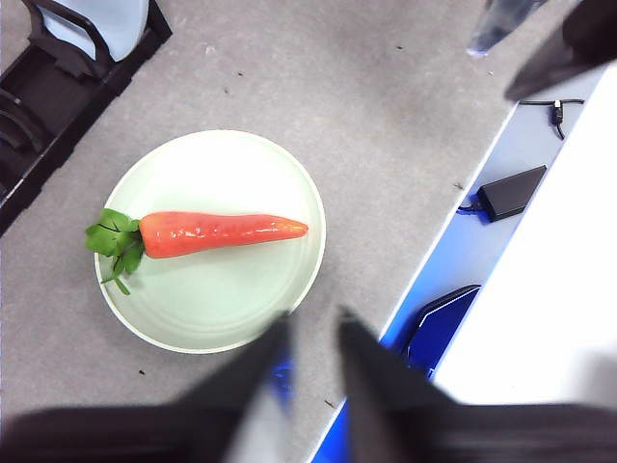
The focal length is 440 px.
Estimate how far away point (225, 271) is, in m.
0.39
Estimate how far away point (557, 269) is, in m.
0.33
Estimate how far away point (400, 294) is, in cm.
37.3
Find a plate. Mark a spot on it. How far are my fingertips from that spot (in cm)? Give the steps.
Where the fingertips would meet: at (315, 320), depth: about 13.3 cm
Plate: at (211, 288), depth: about 38.3 cm
Forward = object depth - fingertip depth = 38.3 - 13.3 = 25.0 cm
Right of the fingertips: about -9.1 cm
Down from the fingertips: about 2.3 cm
Total distance = sqrt(forward^2 + right^2 + down^2) = sqrt(25.0^2 + (-9.1)^2 + 2.3^2) = 26.7 cm
